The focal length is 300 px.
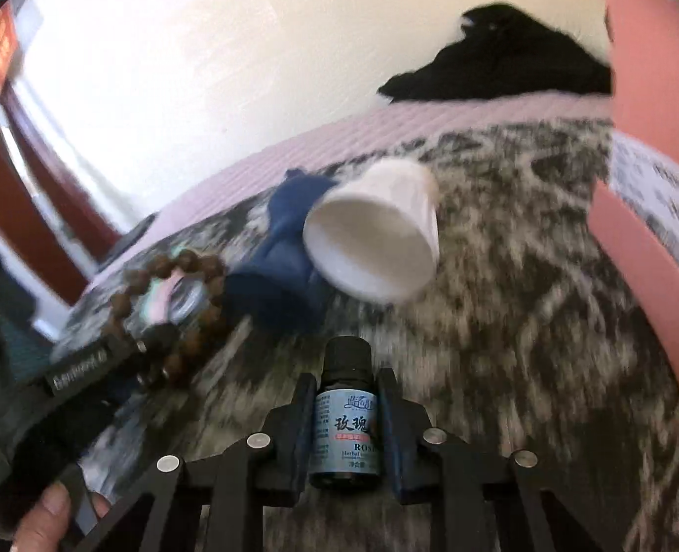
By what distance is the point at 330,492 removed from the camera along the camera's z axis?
96 mm

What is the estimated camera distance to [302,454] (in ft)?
0.243

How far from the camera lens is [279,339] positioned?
0.158m

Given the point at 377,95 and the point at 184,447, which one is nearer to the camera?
the point at 184,447

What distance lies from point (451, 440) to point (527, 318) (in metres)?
0.072

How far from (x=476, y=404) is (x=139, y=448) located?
200 mm

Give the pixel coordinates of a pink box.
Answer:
(673, 167)

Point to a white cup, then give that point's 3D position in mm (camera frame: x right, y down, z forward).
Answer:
(377,236), at (17, -18, 133)

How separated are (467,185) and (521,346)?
118 mm

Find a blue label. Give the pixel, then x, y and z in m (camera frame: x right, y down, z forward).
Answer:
(347, 414), at (0.002, 0.047, 0.095)

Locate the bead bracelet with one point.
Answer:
(174, 316)

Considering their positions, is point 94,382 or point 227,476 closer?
point 227,476

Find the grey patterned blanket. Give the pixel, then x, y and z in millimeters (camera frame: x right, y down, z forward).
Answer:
(524, 365), at (74, 34, 101)

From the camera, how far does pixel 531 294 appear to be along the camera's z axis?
119mm

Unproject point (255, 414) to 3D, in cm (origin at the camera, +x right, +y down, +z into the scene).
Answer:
(-4.2, 6.6, 13.3)

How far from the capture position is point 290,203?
167 mm

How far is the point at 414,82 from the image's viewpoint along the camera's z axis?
1.126 ft

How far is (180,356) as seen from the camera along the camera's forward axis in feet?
0.542

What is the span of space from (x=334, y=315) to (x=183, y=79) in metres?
0.546

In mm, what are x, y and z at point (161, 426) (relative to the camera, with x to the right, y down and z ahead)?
(-113, 91, 149)

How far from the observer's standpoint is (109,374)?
11.5cm

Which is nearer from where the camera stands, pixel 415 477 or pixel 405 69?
pixel 415 477
